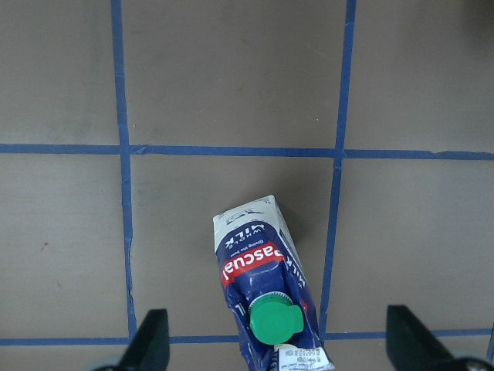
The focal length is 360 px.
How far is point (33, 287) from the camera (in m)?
0.420
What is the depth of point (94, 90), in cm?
37.1
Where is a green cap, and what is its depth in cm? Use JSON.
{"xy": [272, 321], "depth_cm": 23.5}
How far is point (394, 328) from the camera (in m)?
0.137
